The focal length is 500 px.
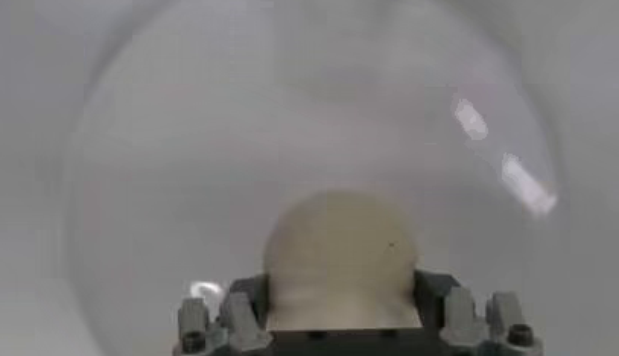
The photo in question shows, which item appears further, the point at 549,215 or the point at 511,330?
the point at 549,215

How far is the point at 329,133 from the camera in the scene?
0.336 meters

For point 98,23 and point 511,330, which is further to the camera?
point 98,23

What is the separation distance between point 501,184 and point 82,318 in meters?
0.285

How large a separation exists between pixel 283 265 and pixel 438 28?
0.197 meters

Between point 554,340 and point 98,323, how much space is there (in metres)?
0.304

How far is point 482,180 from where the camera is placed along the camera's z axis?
0.331m

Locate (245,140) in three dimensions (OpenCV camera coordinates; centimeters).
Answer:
(-4.2, -2.5, 33.4)

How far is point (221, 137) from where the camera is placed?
333 millimetres

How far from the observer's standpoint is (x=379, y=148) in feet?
1.104

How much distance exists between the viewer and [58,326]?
332mm

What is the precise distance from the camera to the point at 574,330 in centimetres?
33.6

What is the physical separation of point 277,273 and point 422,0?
0.207 metres

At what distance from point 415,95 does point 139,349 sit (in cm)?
24.6

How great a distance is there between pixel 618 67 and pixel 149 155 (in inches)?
12.99

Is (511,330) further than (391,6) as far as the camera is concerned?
No

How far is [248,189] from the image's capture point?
0.335 meters

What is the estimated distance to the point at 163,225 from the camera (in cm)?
33.0

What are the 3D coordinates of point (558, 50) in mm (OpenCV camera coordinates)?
(177, -90, 347)

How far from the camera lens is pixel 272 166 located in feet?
1.101

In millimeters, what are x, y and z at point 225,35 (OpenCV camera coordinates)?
(-54, -91, 325)
